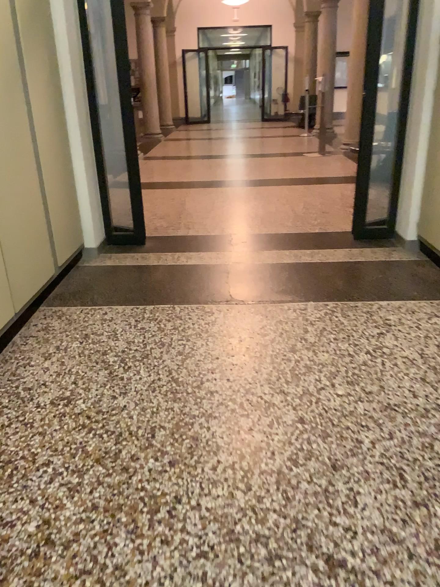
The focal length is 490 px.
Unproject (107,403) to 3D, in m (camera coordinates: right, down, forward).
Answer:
(-0.49, 0.51, 2.14)

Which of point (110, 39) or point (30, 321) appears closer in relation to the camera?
point (30, 321)

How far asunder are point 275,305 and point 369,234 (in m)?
1.56

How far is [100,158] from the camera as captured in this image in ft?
12.9

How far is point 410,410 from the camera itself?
6.70ft

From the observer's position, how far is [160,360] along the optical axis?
8.09 feet

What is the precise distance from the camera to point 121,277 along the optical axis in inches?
138

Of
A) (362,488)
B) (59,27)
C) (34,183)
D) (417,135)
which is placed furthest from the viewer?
(417,135)

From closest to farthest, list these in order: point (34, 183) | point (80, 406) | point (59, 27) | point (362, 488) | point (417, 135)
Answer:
1. point (362, 488)
2. point (80, 406)
3. point (34, 183)
4. point (59, 27)
5. point (417, 135)

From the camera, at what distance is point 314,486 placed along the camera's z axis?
1673 mm

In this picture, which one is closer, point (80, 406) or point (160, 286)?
point (80, 406)

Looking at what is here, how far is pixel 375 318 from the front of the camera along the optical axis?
2.81 meters

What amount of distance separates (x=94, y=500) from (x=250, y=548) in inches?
21.6

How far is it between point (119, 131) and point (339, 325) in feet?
7.72

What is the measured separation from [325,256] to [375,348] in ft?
4.48

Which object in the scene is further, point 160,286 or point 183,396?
point 160,286

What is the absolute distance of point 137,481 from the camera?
1720mm

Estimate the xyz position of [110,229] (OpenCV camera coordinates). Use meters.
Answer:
(-0.97, -0.51, 4.34)

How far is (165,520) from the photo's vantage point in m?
1.56

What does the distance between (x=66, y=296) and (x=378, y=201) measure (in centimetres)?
288

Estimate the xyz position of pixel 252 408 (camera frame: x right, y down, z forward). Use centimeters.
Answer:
(14, 52, 209)

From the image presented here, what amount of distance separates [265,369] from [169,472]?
0.78 m

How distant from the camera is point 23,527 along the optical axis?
1.55m
